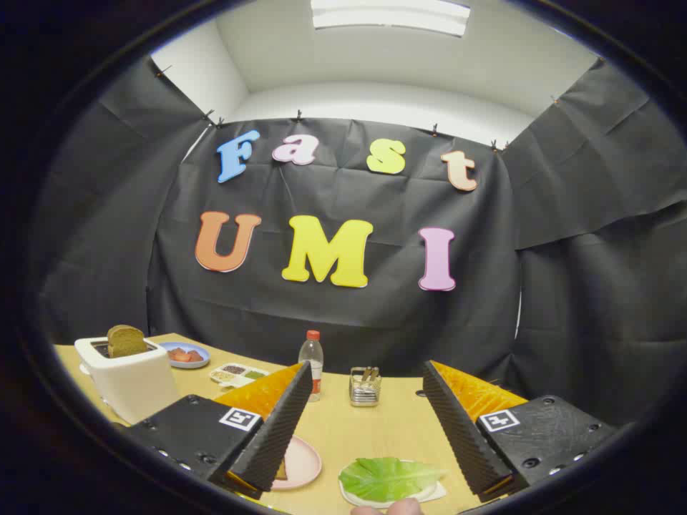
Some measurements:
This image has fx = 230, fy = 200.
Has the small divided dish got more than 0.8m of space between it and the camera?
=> no
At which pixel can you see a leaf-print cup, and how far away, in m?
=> no leaf-print cup in view
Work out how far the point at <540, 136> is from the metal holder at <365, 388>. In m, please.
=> 1.391m
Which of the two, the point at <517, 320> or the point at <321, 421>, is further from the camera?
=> the point at <517, 320>
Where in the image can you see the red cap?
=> <313, 335>
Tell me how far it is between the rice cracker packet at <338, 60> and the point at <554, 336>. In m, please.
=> not found
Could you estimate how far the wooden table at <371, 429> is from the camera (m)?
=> 0.355m
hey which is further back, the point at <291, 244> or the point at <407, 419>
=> the point at <291, 244>
